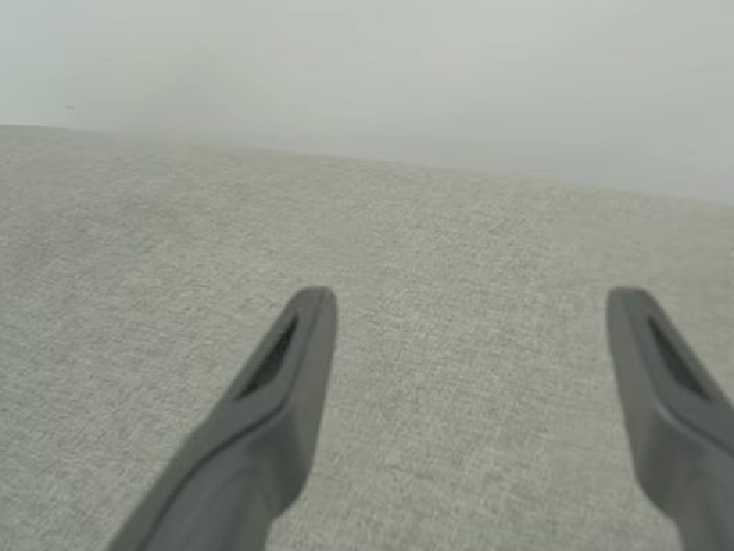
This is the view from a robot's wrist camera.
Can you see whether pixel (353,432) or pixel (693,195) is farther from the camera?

pixel (693,195)

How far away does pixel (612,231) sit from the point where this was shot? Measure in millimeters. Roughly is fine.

about 298 mm

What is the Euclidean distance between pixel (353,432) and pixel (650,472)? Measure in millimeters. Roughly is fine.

about 141 mm

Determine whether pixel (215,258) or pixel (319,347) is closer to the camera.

pixel (319,347)

